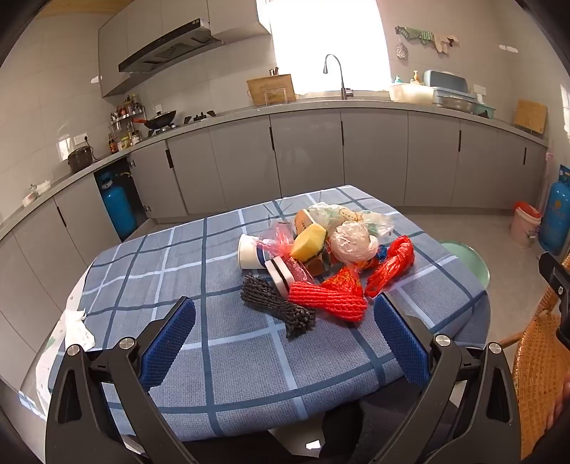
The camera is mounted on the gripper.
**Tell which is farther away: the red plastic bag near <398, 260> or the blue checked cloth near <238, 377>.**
red plastic bag

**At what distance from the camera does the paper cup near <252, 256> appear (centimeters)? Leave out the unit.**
37.6

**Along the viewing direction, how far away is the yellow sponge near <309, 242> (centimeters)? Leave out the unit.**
33.5

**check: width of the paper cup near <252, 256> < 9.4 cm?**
yes

